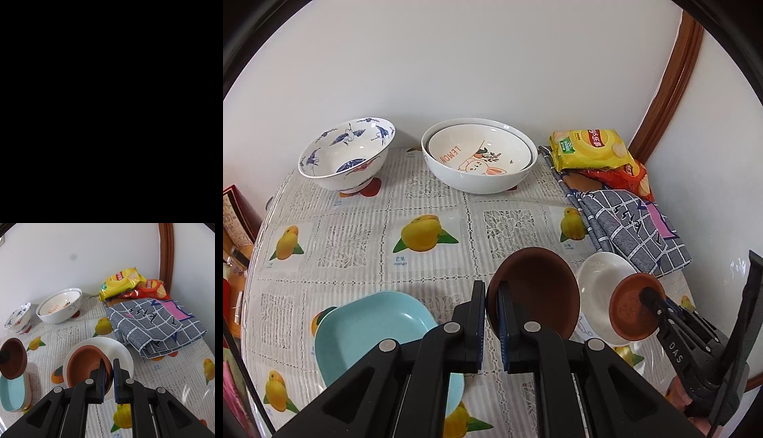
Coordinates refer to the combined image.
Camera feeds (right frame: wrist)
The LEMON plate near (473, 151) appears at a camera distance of 0.387 m.
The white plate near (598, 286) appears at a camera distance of 0.242 m.
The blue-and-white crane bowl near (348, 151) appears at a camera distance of 0.313 m.
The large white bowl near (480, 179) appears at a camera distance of 0.273 m.
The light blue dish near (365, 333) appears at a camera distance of 0.178 m.
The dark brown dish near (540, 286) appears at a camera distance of 0.133 m.
